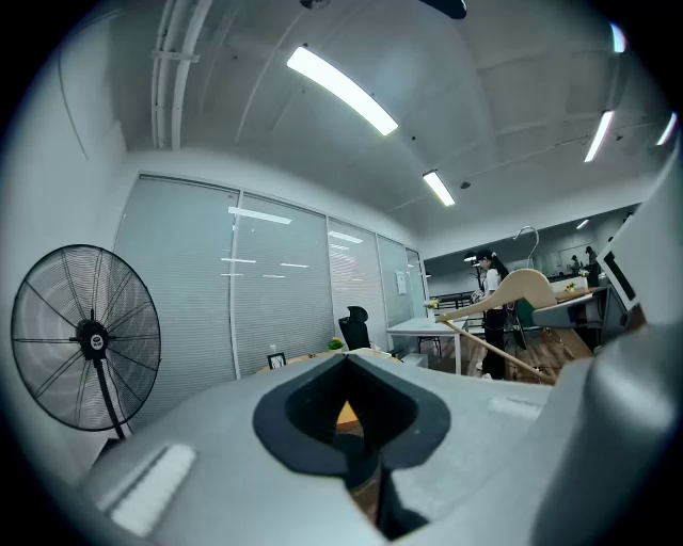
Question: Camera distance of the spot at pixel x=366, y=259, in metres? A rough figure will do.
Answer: 2.43

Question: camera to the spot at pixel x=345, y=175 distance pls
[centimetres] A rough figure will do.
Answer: 252

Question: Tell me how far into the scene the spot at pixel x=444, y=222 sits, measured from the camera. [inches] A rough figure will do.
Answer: 138

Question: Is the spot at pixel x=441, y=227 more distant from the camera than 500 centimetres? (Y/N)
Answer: N

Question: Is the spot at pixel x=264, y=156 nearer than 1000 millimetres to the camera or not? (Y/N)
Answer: N

